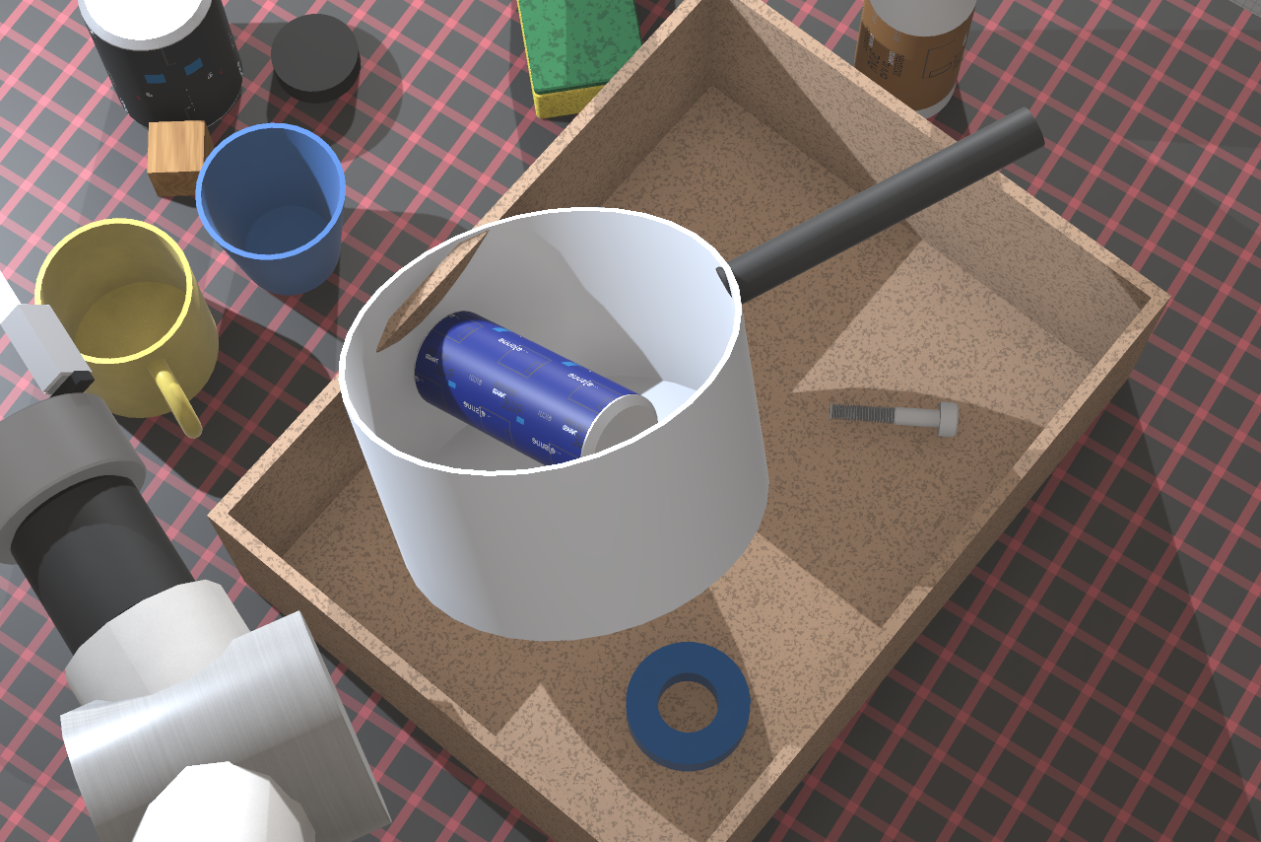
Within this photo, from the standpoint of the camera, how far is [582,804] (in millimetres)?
1282

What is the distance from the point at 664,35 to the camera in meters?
1.301

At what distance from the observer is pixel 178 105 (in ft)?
4.529

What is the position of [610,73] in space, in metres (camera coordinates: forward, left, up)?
(1.387, 0.011, 0.197)

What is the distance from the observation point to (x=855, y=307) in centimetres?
137.5

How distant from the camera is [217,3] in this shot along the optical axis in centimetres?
134.0

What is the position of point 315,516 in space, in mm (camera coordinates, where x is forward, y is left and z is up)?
(1331, 171, -52)

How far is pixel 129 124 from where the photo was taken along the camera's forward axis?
1.419 meters

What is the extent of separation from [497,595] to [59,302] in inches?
12.77

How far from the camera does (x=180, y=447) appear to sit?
53.27 inches

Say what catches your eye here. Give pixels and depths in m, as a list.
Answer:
- cap [315, 58]: 1.416 m

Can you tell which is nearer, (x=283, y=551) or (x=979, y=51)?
(x=283, y=551)

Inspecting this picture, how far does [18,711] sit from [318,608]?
8.37 inches

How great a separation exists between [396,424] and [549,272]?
113 millimetres

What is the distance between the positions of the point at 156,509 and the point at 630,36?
377mm

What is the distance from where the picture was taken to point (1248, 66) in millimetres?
1427

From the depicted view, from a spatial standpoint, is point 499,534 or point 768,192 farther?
point 768,192

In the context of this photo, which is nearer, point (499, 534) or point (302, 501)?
point (499, 534)
